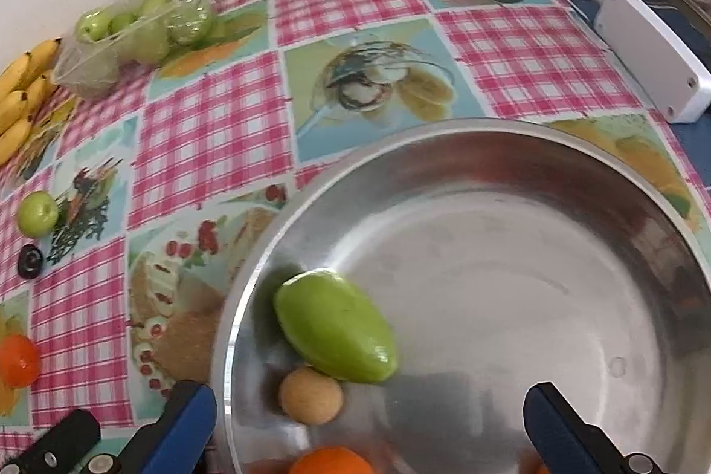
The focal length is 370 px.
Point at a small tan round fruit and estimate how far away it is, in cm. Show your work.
Pixel: (310, 398)
Endpoints: (280, 383), (339, 411)
Span in pixels = √((339 - 280)² + (411 - 383)²) = 65 px
Physical span ≈ 2.7 cm
Depth = focal length × physical span / span in pixels = 370 × 2.7 / 65 = 15.4 cm
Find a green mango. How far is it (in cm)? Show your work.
Pixel: (330, 321)
Endpoints: (297, 275), (375, 382)
Span in pixels = √((375 - 297)² + (382 - 275)²) = 132 px
Physical span ≈ 5.3 cm
Depth = focal length × physical span / span in pixels = 370 × 5.3 / 132 = 14.9 cm
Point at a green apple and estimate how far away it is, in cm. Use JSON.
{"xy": [95, 32], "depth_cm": 25.3}
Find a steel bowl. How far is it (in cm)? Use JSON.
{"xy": [514, 256], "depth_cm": 17.1}
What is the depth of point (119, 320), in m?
0.193
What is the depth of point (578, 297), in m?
0.160
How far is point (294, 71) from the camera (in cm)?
23.1
